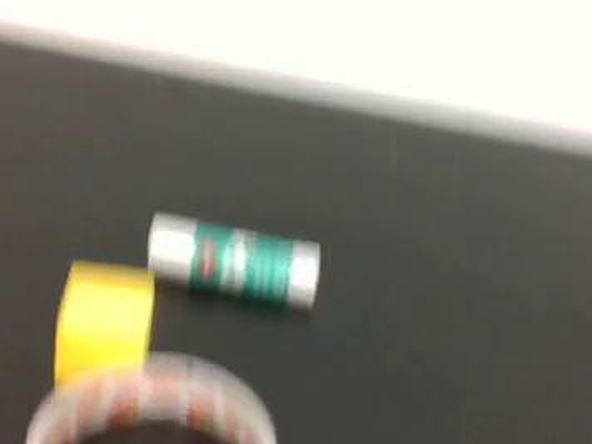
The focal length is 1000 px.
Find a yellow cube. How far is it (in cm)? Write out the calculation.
Location: (103, 320)
Edges: (58, 321), (150, 332)
Span in the image = √((150 - 58)² + (332 - 321)²) = 93 px
Actual span ≈ 3.7 cm
Depth = focal length · actual span / span in the image = 1000 · 3.7 / 93 = 39.8 cm
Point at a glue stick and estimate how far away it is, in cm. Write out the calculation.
Location: (235, 260)
Edges: (148, 245), (317, 279)
Span in the image = √((317 - 148)² + (279 - 245)²) = 172 px
Actual span ≈ 8.5 cm
Depth = focal length · actual span / span in the image = 1000 · 8.5 / 172 = 49.4 cm
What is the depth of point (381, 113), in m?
0.67
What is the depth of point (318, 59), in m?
0.69
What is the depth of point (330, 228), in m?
0.56
